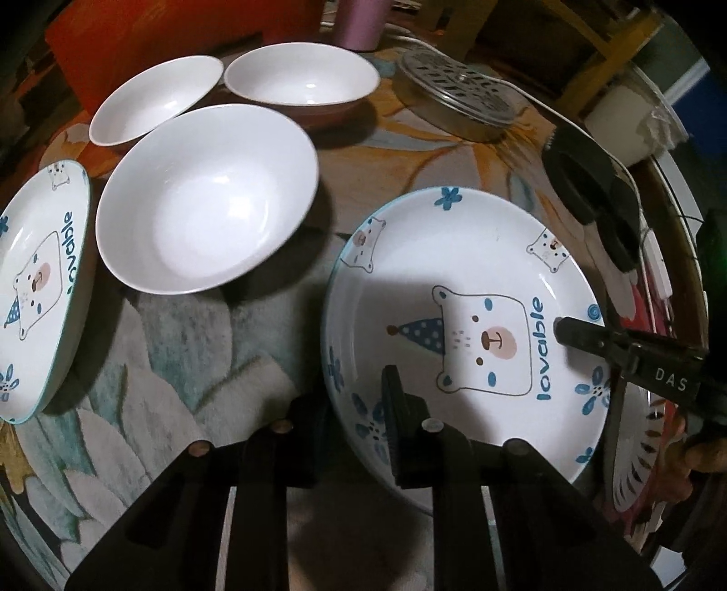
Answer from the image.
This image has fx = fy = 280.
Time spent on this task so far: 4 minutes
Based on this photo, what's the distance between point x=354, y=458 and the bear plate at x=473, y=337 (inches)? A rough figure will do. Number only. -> 4
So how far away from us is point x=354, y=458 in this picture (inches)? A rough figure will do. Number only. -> 5
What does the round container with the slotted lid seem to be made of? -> Shiny metal
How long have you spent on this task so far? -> 4 minutes
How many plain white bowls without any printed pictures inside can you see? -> I can see three plain white bowls.
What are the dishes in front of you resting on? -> A cloth with a floral pattern
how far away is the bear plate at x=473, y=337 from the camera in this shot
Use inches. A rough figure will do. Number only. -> 6
